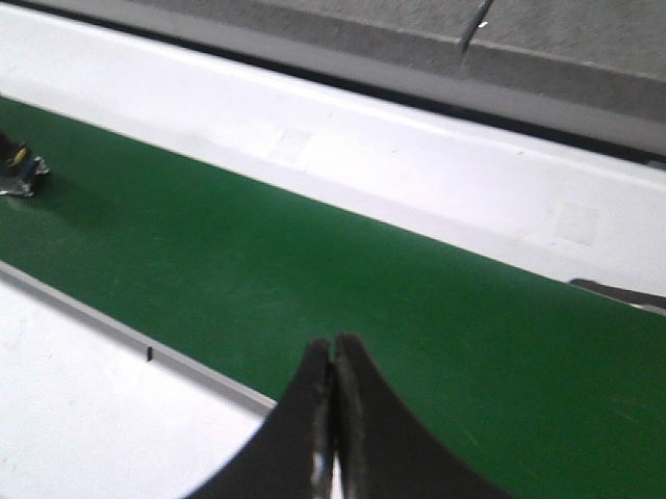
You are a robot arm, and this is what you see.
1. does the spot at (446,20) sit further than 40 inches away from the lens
nope
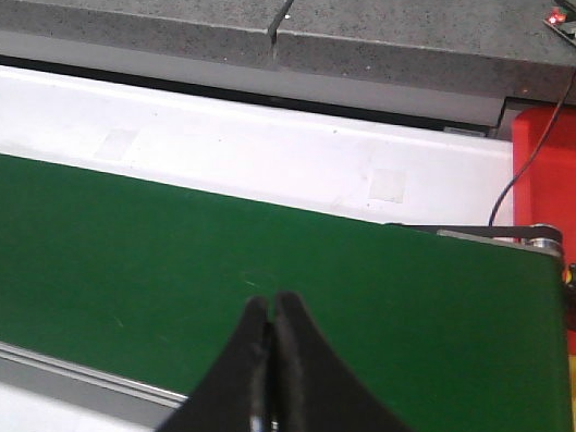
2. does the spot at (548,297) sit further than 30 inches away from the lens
nope
